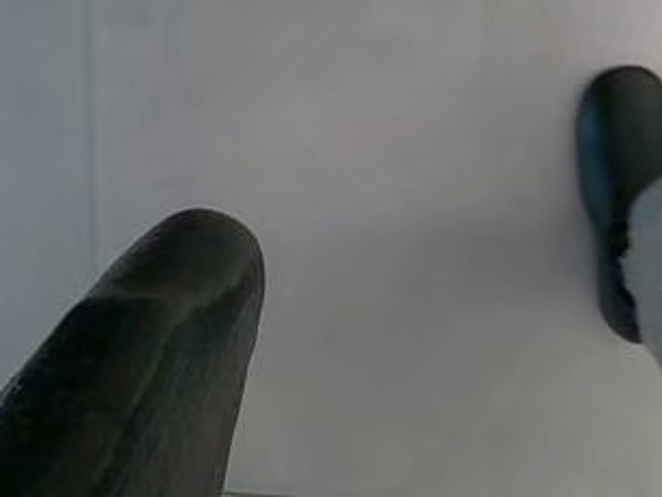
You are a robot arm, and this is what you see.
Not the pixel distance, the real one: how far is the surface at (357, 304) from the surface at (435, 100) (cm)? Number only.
15.3
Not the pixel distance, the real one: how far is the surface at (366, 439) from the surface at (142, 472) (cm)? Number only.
58.8
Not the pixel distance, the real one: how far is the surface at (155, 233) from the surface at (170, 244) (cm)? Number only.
0.7
